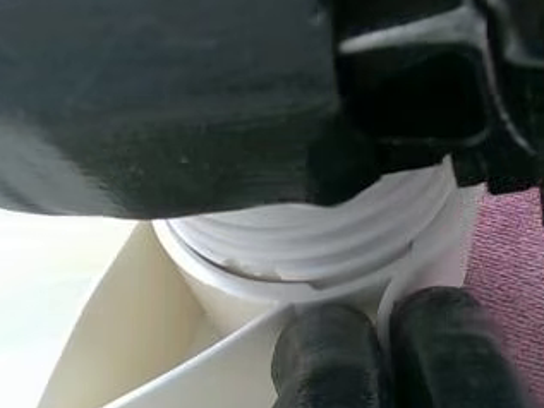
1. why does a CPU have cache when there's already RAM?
Cache is much faster to access than RAM, so keeping often-used data there stops the CPU waiting around.
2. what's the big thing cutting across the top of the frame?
It's a glossy black part, most likely the gripper's own body.
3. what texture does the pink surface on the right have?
It has a fine woven, fabric-like texture.
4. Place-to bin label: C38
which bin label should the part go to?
It should go to bin C38.
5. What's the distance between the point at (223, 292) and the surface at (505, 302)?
8.1 cm
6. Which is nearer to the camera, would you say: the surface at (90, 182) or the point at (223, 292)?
the surface at (90, 182)
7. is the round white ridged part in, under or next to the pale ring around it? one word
In
